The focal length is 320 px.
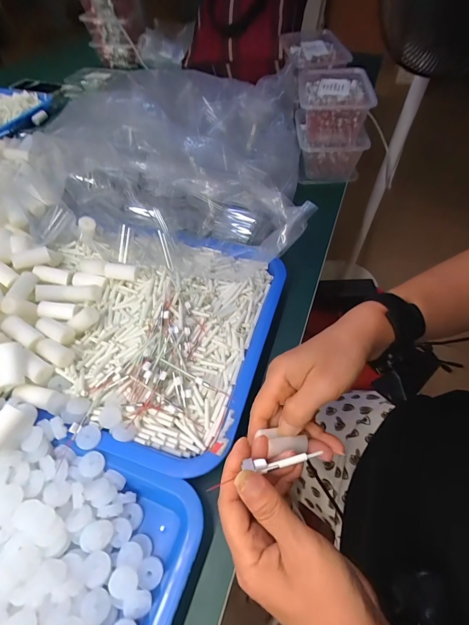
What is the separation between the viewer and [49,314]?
0.369m

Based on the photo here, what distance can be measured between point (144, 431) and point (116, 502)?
61 mm

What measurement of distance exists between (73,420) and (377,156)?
3.745 ft

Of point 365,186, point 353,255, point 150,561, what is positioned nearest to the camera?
point 150,561

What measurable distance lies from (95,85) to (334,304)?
80.3cm

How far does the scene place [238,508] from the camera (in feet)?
0.701

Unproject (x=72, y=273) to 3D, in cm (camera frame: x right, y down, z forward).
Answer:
(-21.5, -5.2, 42.1)

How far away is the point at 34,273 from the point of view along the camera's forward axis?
1.282 ft

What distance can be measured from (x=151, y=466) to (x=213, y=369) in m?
0.112

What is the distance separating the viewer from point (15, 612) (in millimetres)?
221

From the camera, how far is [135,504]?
0.943ft

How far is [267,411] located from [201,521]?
0.341 feet

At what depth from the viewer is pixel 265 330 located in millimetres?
381

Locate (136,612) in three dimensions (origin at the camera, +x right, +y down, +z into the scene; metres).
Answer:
(-0.074, 0.228, 0.241)

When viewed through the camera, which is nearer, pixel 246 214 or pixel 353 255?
pixel 246 214

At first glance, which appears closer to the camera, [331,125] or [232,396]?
[232,396]

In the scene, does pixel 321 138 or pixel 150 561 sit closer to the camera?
pixel 150 561

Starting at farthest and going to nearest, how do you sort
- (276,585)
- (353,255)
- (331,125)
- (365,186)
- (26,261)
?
(353,255) > (365,186) > (331,125) > (26,261) > (276,585)

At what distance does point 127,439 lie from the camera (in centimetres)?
29.4

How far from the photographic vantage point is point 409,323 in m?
0.297

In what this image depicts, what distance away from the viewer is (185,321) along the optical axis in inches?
14.51

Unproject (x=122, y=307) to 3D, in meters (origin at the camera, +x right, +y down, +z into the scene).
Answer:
(-0.138, -0.007, 0.390)

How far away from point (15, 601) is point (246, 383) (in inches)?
9.48
